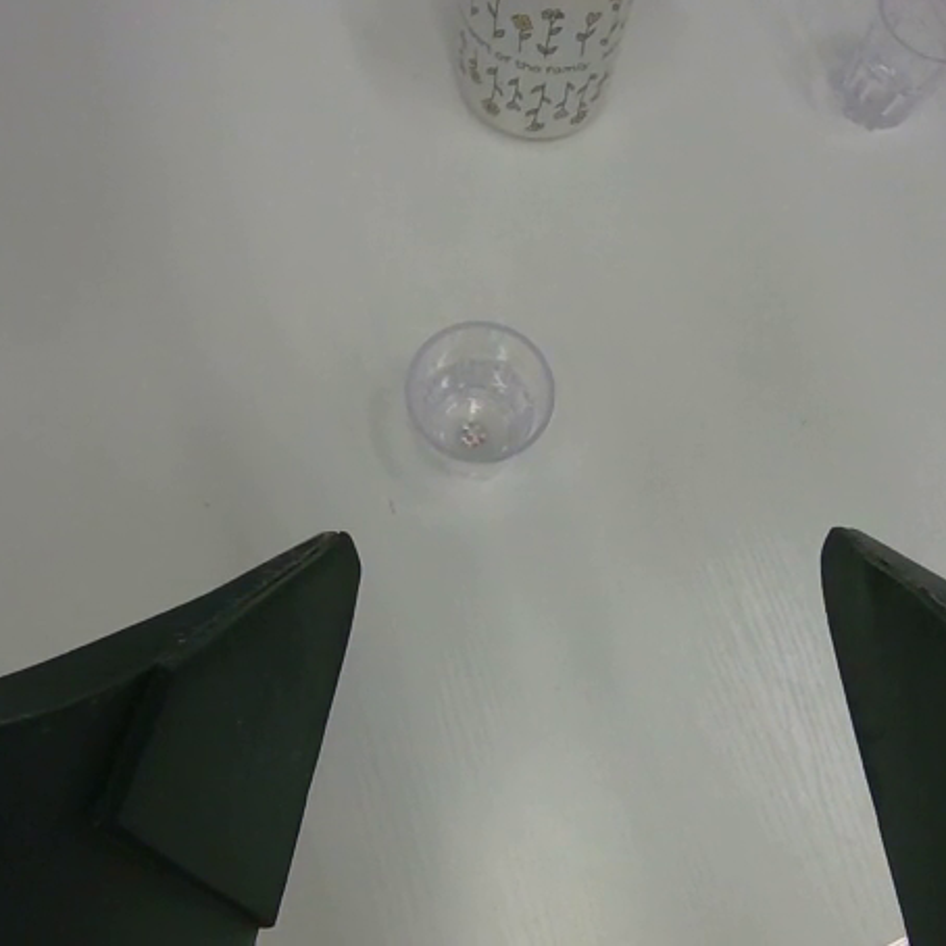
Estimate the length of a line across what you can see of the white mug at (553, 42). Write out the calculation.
Actual size ≈ 8.5 cm
Edge pixels: (457, 42), (619, 42)
Size in the image = 619 - 457 = 162 px
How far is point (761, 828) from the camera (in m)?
0.39
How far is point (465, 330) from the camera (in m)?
0.36
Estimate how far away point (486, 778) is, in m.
0.37
